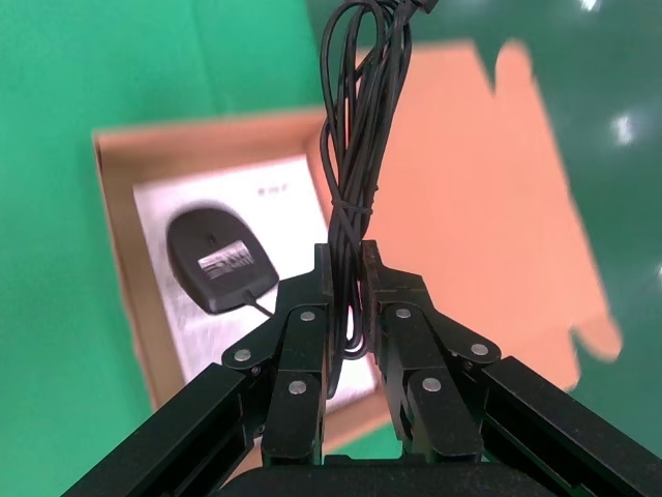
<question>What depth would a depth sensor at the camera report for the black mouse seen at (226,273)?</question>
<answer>323 mm</answer>
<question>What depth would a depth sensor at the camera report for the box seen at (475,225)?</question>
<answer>397 mm</answer>
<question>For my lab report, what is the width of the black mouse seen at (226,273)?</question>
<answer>64 mm</answer>
